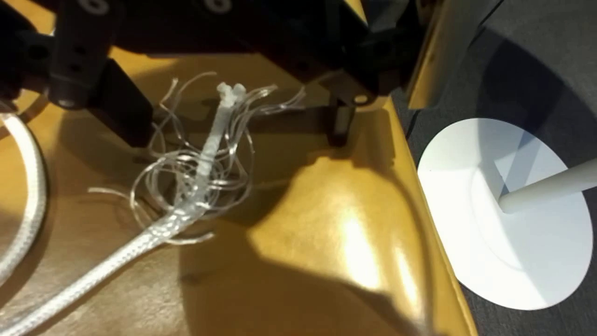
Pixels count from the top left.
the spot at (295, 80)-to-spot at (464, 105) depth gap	96.9 cm
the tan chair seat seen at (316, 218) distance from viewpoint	15.3 cm
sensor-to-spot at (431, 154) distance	104.0 cm
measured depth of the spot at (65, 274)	12.9 cm
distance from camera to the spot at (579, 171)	78.4 cm
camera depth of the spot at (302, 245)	14.8 cm
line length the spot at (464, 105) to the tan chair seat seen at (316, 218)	115.7 cm
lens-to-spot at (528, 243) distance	98.7 cm
